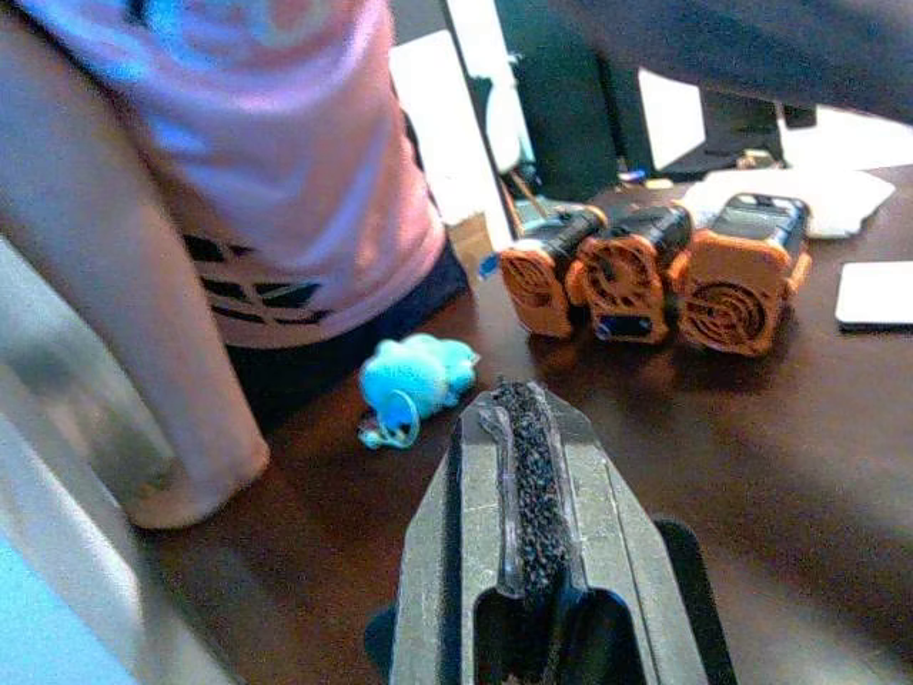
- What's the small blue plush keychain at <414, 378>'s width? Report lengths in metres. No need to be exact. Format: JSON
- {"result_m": 0.08}
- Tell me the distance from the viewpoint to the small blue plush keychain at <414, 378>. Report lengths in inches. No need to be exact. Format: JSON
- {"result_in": 18}
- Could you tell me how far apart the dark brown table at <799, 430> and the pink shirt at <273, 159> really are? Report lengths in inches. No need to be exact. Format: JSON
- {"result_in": 16}
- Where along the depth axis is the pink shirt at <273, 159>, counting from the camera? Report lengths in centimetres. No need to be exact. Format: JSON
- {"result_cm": 44}
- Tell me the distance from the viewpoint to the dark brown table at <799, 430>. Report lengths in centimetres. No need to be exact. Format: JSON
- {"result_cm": 33}
